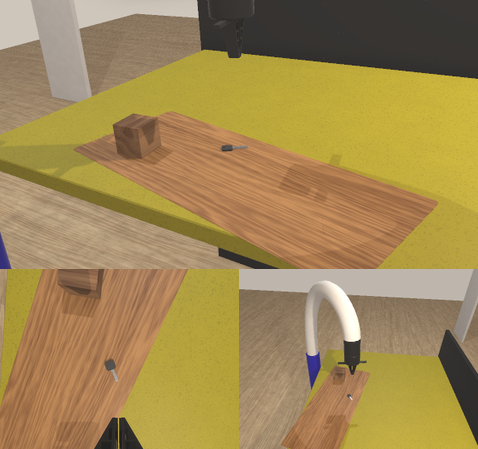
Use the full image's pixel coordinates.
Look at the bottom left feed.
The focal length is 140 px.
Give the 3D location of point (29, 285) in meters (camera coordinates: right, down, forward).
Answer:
(-0.158, -0.128, 0.253)

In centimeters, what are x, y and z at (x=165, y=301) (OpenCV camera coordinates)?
(8.4, -10.5, 26.1)

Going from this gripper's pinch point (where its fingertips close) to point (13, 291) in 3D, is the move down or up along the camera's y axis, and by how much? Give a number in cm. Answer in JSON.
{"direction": "up", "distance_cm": 17.8}

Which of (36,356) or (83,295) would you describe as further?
(36,356)

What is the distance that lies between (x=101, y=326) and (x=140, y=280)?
0.348 feet

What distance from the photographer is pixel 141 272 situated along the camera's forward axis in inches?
9.93

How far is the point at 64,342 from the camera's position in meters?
0.271

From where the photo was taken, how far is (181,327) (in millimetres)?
271

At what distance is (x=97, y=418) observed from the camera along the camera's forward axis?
0.301 m

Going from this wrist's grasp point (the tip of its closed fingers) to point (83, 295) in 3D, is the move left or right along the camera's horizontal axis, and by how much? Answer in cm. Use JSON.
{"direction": "left", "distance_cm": 6.2}

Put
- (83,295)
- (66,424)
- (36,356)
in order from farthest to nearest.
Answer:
(66,424), (36,356), (83,295)

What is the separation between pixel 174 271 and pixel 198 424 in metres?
0.307

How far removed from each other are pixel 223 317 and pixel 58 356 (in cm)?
32.0

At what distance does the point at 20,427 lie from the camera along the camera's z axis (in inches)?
11.83

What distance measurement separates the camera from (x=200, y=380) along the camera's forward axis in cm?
29.0

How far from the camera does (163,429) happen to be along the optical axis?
30.8cm

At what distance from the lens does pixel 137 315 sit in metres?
0.265

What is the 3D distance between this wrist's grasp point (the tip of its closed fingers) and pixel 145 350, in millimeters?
177

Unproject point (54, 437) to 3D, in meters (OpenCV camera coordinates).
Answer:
(-0.139, 0.167, 0.306)

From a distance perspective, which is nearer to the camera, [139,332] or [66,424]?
[139,332]

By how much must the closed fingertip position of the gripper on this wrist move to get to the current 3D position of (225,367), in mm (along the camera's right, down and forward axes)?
(213, -43, 162)

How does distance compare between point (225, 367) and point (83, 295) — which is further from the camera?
point (225, 367)

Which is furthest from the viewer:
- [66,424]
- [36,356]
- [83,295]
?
[66,424]

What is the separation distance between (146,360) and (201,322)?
12.4 cm

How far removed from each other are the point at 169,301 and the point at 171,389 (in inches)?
6.65

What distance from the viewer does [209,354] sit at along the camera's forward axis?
0.923ft

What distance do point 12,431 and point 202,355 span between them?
1.377 feet
